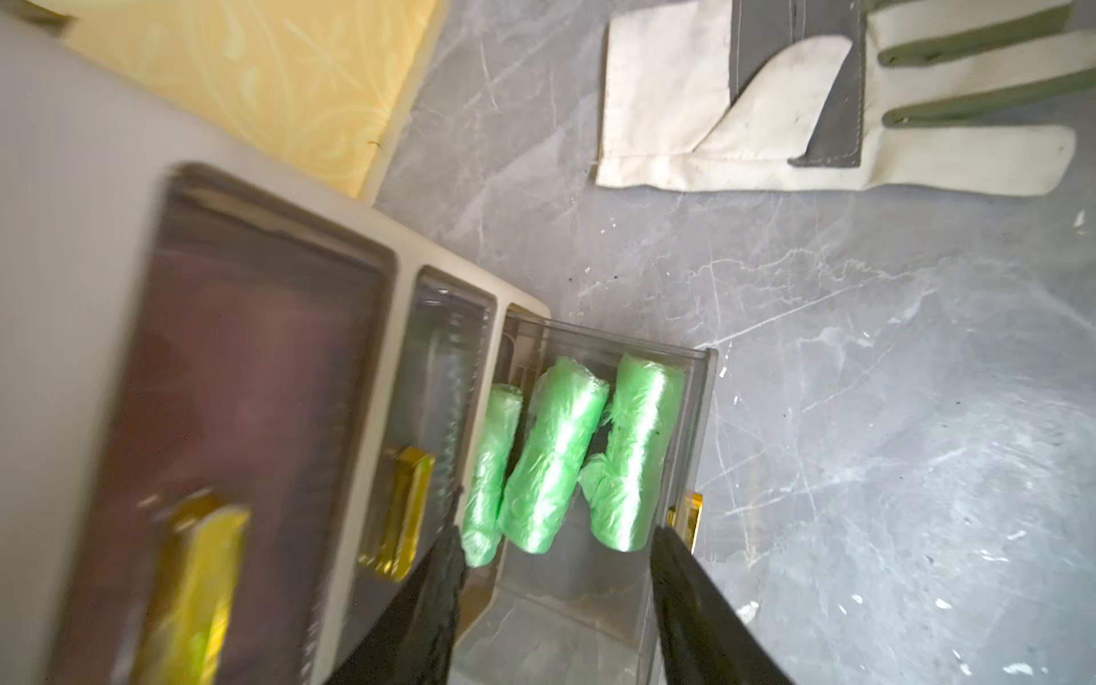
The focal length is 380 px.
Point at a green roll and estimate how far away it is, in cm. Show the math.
Pixel: (572, 393)
Edges: (516, 544), (581, 365)
Span in the image = √((581 − 516)² + (544 − 365)²) = 190 px
Actual span ≈ 10.7 cm
Distance from the camera = focal length × actual span / span in the image = 380 × 10.7 / 190 = 21.4 cm
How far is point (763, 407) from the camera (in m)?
0.23
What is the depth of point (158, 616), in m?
0.08
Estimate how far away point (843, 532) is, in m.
0.21
